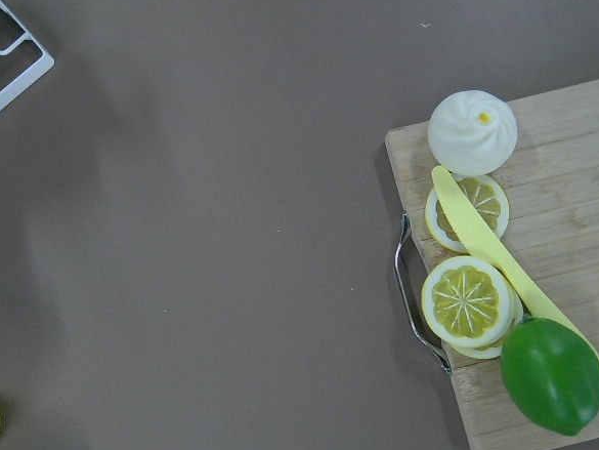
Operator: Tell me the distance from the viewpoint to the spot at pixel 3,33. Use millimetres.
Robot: 388mm
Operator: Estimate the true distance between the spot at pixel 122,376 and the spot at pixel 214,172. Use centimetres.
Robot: 16.3cm
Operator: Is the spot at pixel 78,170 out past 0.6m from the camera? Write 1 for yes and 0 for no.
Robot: 0
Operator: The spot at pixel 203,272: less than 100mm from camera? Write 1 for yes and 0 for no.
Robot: 0
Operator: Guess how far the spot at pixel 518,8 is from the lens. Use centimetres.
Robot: 37.4cm
